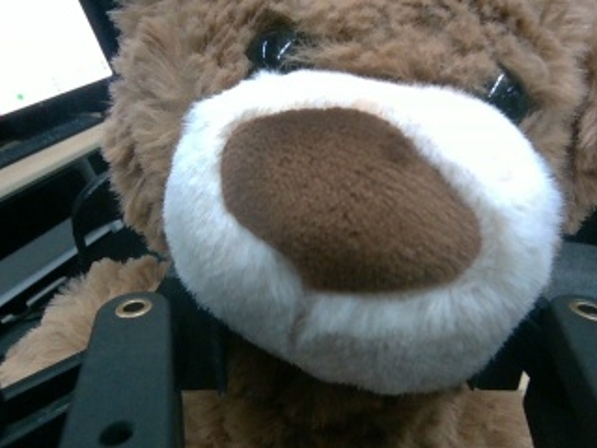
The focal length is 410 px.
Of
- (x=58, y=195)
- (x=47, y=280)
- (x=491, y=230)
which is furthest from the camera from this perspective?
(x=47, y=280)

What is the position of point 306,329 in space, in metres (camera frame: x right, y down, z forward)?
(0.001, 0.016, 0.063)

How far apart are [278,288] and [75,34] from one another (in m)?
1.79

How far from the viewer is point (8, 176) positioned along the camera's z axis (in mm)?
1187

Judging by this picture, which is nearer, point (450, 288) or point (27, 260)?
point (450, 288)

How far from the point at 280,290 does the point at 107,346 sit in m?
0.03

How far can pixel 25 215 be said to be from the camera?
160.1cm

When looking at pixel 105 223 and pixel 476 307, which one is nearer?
pixel 476 307

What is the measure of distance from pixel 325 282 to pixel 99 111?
188.5 cm

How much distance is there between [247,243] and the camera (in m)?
0.06

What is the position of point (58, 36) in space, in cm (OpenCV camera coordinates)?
(-86.2, -67.4, 144.7)

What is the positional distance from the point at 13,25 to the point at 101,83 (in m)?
0.33

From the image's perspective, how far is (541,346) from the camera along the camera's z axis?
0.240 ft

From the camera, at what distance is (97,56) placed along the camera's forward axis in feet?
5.13

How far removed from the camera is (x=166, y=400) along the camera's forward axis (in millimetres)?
53

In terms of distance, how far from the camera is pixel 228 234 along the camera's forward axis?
6.2 cm

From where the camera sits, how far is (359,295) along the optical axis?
60mm
